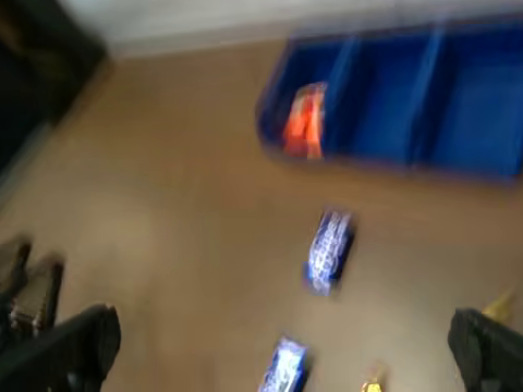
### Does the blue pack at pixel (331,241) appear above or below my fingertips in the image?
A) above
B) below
A

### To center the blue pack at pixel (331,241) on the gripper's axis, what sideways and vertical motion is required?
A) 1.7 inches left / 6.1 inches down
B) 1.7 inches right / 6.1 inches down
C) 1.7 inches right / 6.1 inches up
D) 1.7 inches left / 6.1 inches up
B

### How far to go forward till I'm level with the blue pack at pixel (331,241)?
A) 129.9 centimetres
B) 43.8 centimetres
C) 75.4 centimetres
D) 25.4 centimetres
D

